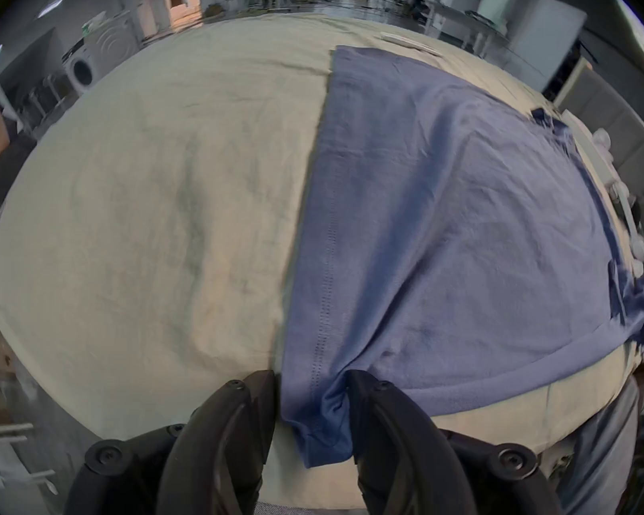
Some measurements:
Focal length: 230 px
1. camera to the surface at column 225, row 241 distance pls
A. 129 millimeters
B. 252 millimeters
A.
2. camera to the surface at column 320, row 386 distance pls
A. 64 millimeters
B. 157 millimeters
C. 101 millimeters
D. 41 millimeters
C.
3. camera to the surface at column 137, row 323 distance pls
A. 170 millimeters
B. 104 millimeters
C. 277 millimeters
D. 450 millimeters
B.
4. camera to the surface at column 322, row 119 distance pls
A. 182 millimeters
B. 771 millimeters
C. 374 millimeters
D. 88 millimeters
A.
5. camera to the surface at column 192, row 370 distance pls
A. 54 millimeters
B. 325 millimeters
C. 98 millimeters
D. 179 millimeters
C.
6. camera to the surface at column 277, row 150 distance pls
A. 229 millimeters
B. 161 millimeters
B.
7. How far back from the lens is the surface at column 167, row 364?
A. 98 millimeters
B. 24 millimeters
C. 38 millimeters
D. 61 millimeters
A.
